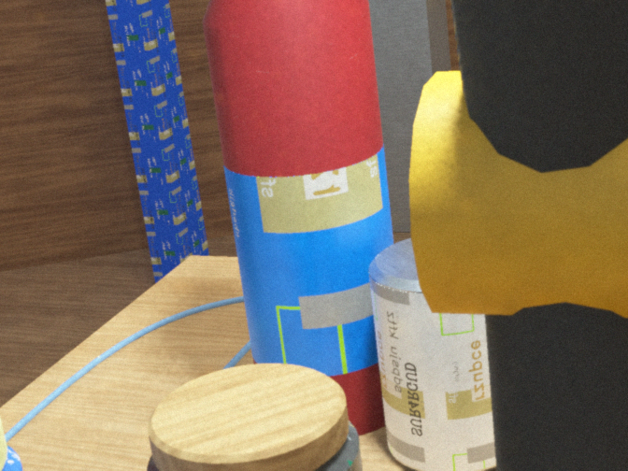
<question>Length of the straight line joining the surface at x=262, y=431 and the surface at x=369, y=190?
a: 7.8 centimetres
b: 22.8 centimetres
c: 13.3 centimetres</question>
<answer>b</answer>
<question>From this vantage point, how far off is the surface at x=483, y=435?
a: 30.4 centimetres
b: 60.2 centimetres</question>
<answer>b</answer>
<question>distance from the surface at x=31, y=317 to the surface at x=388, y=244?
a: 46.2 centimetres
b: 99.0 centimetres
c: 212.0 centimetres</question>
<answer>c</answer>
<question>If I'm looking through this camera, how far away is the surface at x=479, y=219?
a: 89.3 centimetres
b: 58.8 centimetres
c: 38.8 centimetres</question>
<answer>c</answer>
